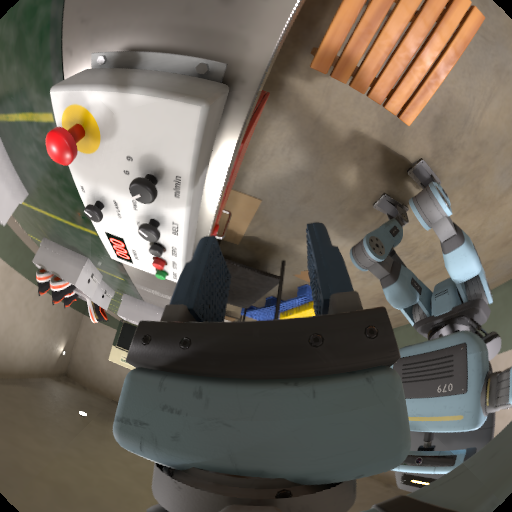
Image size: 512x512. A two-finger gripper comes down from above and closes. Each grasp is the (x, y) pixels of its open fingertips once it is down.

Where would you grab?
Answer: [[129, 167], [169, 196]]

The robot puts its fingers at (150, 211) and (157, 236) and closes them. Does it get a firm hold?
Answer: Yes

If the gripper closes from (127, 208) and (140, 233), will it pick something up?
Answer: No

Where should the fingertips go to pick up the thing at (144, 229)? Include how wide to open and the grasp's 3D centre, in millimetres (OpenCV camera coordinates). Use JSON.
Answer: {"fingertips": [[136, 215], [170, 234]], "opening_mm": 51, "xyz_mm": [-127, -39, 238]}

